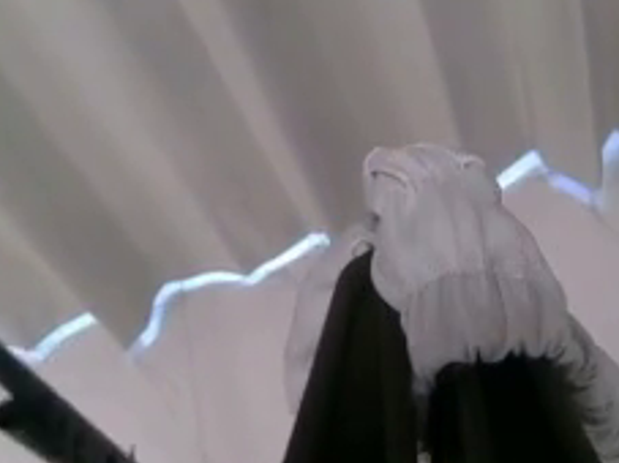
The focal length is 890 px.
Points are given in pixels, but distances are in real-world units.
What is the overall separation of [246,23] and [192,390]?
0.619m

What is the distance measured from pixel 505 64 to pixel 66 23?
62.7 centimetres

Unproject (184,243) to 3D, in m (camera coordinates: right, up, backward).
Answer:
(-0.208, -0.023, -1.492)

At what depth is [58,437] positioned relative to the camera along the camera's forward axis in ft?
2.067

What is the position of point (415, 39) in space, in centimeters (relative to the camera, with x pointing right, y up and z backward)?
(14.9, 26.5, -124.2)

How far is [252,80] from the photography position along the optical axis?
3.984 ft

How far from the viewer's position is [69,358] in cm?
156.7

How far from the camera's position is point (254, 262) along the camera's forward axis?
154.6 cm

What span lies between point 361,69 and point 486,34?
0.184m

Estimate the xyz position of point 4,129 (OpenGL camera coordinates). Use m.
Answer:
(-0.413, 0.137, -1.222)

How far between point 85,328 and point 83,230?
0.891 ft

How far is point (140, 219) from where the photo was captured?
143.2 centimetres

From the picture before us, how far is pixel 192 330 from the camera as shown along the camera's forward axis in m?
1.525

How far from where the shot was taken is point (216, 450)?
4.509ft

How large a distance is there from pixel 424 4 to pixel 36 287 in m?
0.780

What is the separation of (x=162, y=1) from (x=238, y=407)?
638mm

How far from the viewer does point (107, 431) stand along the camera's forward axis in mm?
1452

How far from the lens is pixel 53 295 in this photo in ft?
4.949
